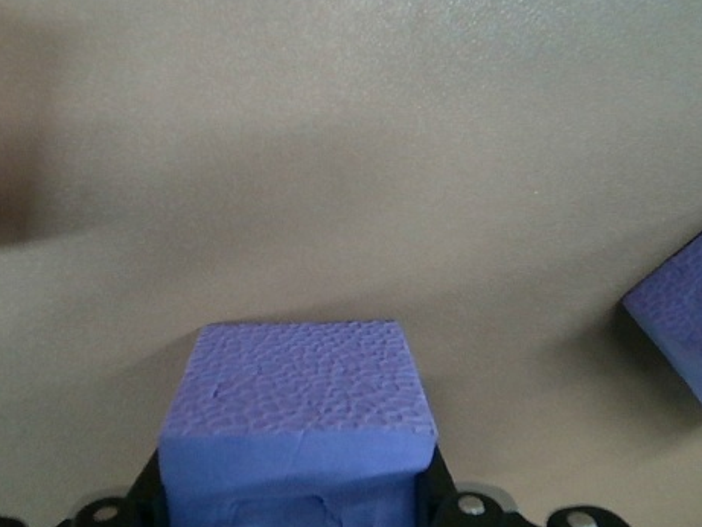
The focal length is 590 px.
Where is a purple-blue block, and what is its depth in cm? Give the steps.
Pixel: (297, 434)
Edges: (160, 458), (430, 458)
Span in pixels = 430 − 160 = 270 px
Real span ≈ 5.6 cm
Distance = focal length × real span ÷ span in pixels = 590 × 5.6 ÷ 270 = 12.2 cm
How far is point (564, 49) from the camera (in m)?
0.162
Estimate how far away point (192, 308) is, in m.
0.172
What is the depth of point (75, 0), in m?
0.149
